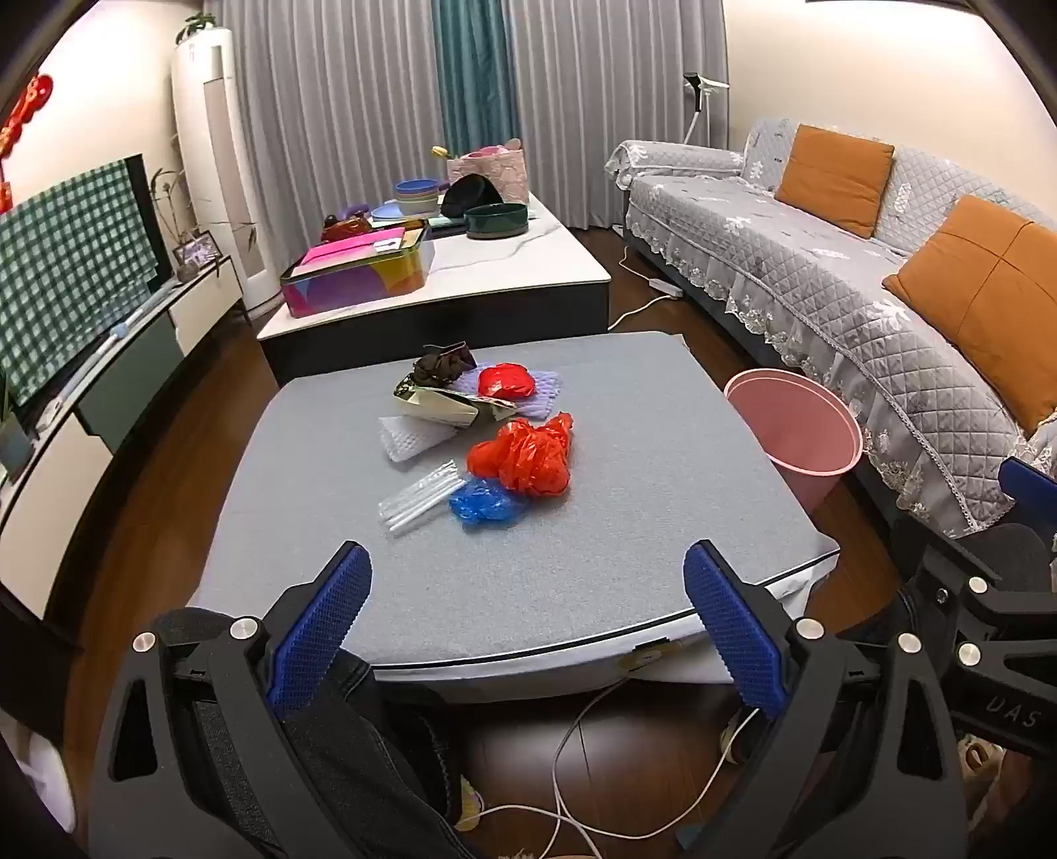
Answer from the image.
Quick one: depth of the pink bin?
Somewhere near 0.606 metres.
How wide is the red plastic bag at [526, 457], so I know how far to open the claw?
Around 0.093 metres, I'd say.
